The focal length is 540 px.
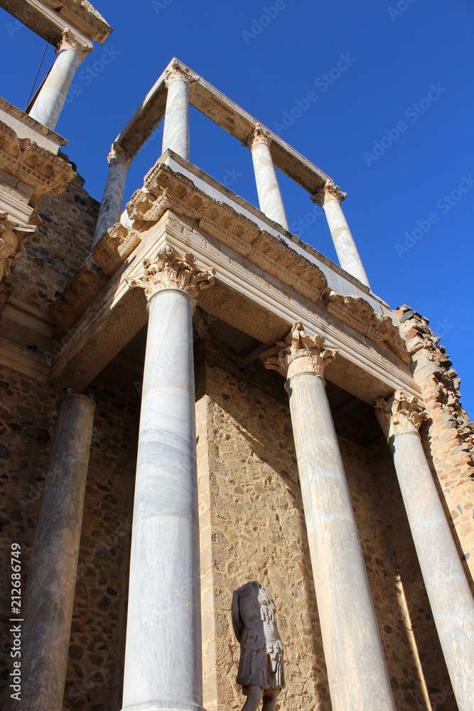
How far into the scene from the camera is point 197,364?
838 centimetres

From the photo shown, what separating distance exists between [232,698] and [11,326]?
18.5 ft

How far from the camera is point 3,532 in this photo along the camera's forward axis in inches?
247

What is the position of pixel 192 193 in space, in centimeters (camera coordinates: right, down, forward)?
(-56, -204, 680)

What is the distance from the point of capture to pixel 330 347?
25.3 ft

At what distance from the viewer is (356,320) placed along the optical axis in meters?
8.68

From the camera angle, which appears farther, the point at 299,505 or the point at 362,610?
the point at 299,505

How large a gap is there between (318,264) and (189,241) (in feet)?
9.78

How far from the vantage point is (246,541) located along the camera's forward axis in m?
6.88

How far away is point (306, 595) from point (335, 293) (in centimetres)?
432

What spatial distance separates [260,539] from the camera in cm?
713

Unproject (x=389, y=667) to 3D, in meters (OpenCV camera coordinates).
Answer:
(2.22, 4.54, 7.84)

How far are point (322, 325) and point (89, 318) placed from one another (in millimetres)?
3340

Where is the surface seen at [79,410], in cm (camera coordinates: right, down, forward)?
(-209, 73, 714)

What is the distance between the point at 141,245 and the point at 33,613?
172 inches

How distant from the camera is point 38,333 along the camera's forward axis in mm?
8180

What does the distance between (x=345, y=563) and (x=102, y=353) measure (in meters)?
4.11

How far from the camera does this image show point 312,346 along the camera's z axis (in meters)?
7.39

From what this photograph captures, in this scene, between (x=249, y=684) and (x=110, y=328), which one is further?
(x=110, y=328)

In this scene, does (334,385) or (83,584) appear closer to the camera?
(83,584)

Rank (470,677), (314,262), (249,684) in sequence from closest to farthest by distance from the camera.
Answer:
(249,684) → (470,677) → (314,262)

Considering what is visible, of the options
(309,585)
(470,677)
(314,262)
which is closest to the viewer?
(470,677)

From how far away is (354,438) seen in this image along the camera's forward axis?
35.5 feet
